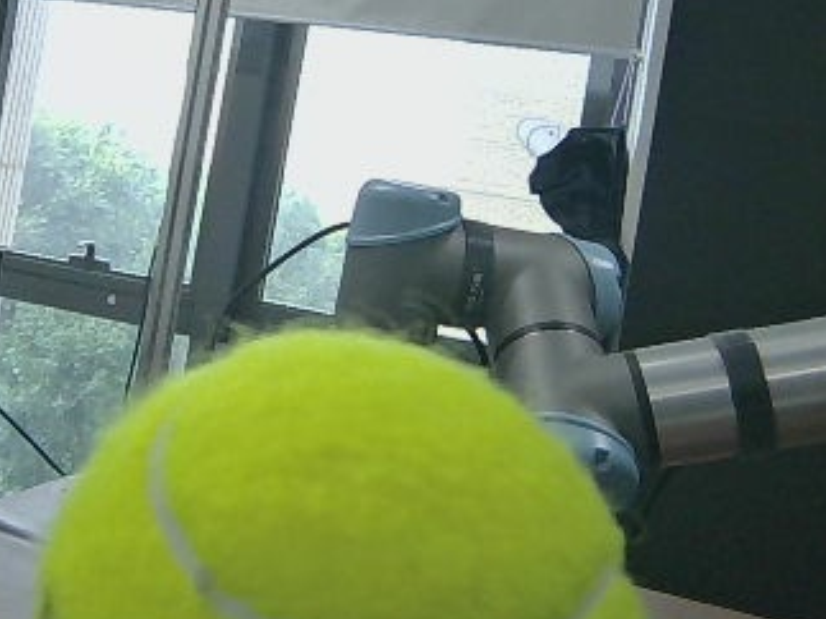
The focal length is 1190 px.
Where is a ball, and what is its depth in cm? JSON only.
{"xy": [331, 576], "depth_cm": 13.6}
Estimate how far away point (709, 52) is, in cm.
221.0
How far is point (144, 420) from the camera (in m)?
0.159
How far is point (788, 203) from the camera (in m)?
2.130
